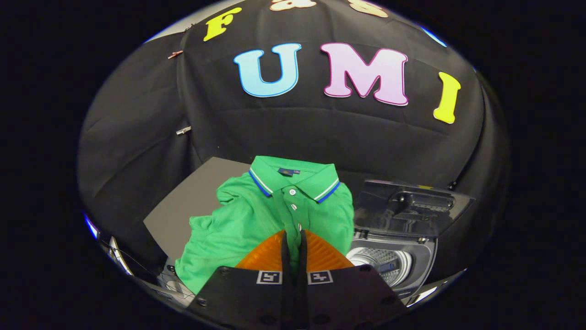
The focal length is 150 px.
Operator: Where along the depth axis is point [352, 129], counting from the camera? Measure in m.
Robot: 0.667
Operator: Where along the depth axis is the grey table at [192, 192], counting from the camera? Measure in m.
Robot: 0.329
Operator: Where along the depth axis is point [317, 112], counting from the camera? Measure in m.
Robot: 0.660
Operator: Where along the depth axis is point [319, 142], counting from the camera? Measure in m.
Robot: 0.772
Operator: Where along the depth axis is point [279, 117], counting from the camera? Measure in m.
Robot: 0.734
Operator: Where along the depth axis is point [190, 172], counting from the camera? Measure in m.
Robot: 1.028
